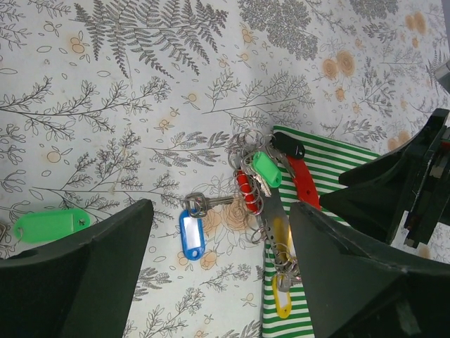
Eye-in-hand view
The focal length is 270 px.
Which side of the green tag located at (x=50, y=225) is the inner side, facing the green-tagged key located at (x=263, y=165), in the image, right or left? right
Imagine showing someone this image flipped left-to-right; which object would they see farther right, the green-tagged key located at (x=263, y=165) or the green tag located at (x=50, y=225)? the green tag
Sliding the red clip located at (x=306, y=191) straight sideways out of the frame, which way is the longer trip, left or right? left
To stretch a string straight from the camera to one object, which needs the longer string, the red clip located at (x=306, y=191) or the green tag located at (x=50, y=225)? the red clip
